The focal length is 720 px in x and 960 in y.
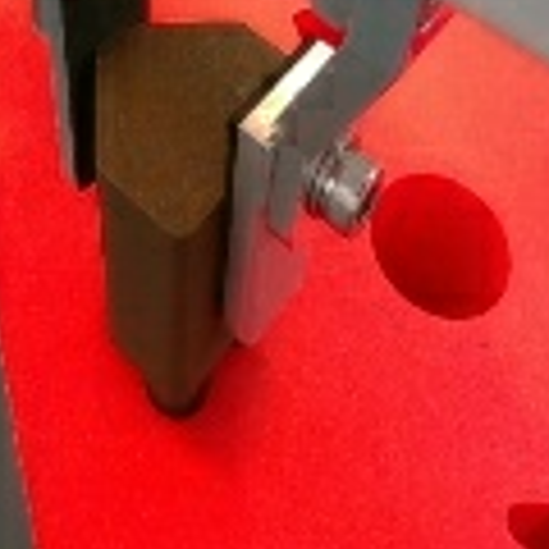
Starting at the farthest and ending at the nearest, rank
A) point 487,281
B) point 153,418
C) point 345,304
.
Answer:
point 487,281
point 345,304
point 153,418

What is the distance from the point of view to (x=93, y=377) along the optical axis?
0.16m

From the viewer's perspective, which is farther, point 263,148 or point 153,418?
point 153,418

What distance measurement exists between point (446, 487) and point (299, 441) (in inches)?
1.27

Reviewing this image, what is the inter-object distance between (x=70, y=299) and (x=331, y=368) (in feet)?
0.20

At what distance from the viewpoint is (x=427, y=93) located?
21.8 cm

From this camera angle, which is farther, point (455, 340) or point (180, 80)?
point (455, 340)

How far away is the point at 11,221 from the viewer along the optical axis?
171 mm

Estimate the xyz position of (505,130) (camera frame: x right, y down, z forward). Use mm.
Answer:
(62, -29, 216)

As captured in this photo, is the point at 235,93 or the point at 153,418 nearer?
the point at 235,93

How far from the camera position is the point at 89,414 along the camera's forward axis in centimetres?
15.2

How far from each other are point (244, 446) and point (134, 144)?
58mm

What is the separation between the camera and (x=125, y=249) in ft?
0.42

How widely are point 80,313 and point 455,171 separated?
0.10m

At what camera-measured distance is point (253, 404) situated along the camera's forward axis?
0.16m

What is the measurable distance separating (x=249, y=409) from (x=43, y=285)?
2.10 inches

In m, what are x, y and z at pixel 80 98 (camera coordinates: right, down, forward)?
(-0.038, -0.026, 0.138)

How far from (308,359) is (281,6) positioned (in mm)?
92

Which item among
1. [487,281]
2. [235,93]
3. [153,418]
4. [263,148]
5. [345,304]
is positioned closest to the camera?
[263,148]

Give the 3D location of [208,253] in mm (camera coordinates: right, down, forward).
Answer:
(-12, -3, 124)

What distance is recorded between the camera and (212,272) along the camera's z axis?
128 millimetres

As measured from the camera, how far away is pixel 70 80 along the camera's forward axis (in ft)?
0.44

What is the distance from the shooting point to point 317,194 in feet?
0.38
